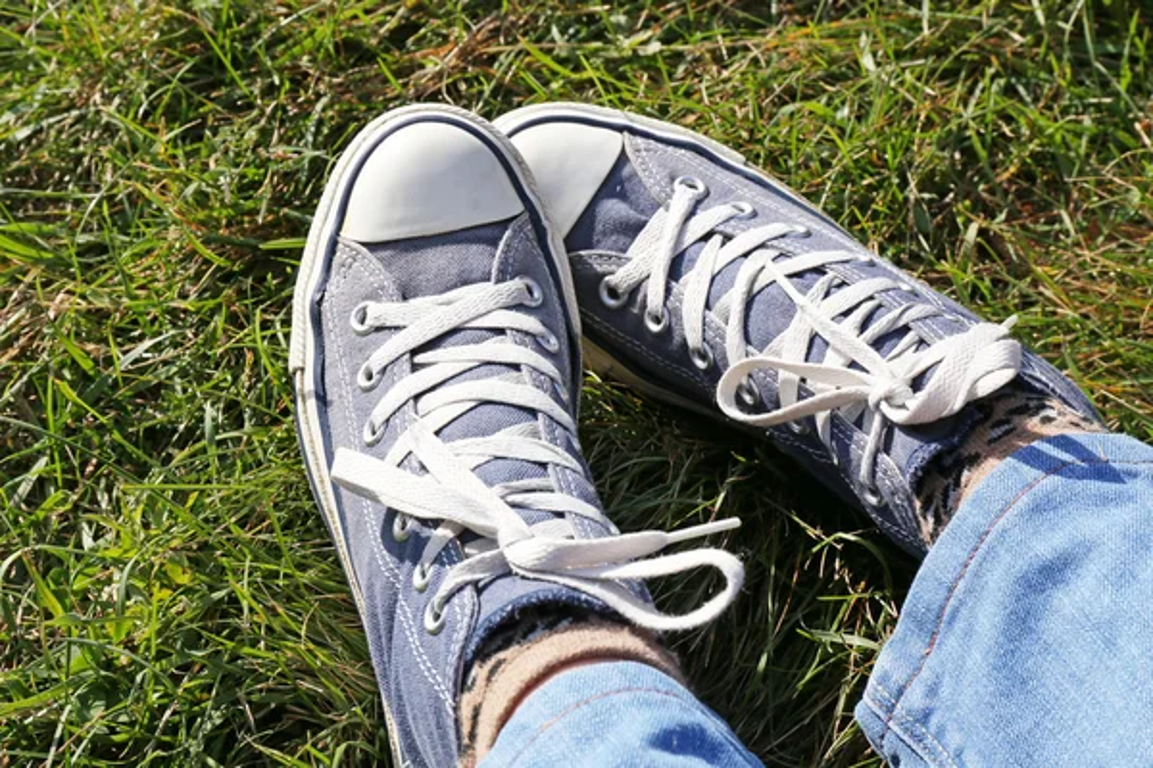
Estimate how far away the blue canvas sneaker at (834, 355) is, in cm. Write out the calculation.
Opposite edges: (496, 119), (1096, 422)
Actual size across the line of sight ≈ 24.1 cm
Apparent size = √((1096 - 496)² + (422 - 119)²) = 672 px
Focal length ≈ 2460 px
Depth = focal length × actual size / apparent size = 2460 × 24.1 / 672 = 88.2 cm
